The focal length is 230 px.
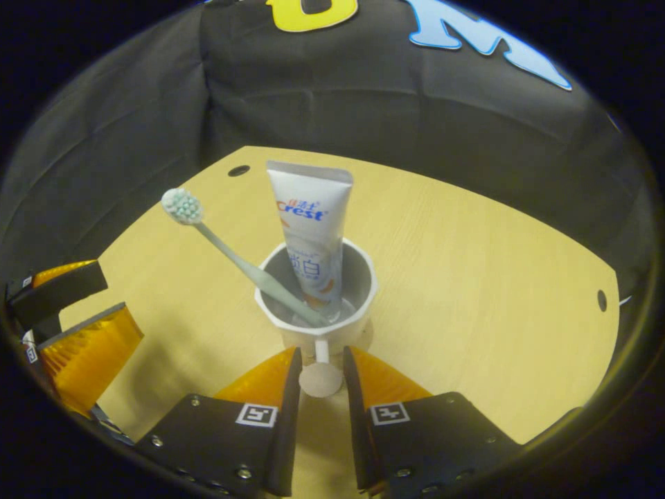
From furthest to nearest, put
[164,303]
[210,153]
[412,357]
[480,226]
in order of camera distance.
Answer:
[210,153] > [480,226] > [164,303] > [412,357]

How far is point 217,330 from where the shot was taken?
0.865 feet

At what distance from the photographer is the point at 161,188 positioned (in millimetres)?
722

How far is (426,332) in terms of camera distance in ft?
0.797

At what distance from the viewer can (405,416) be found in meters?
0.057

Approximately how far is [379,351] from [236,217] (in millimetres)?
384

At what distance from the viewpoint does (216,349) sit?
9.66 inches

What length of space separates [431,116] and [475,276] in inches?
13.31

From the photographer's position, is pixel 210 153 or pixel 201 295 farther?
pixel 210 153

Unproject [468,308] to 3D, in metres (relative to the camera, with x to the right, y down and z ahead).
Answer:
(0.187, 0.089, 0.255)

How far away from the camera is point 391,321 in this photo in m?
0.260

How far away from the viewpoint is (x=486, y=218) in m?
0.366

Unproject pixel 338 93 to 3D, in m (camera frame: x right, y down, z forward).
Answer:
(0.017, -0.390, 0.378)

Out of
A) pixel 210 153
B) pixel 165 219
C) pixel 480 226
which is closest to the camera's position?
pixel 480 226

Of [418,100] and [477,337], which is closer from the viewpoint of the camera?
[477,337]

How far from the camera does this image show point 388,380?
0.094 metres

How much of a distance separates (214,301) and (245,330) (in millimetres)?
78

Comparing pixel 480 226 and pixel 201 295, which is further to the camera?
pixel 480 226

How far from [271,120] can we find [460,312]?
0.661 metres

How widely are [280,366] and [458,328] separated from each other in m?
0.236

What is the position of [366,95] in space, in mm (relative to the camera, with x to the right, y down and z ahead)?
(73, -364, 355)

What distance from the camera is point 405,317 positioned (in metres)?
0.261
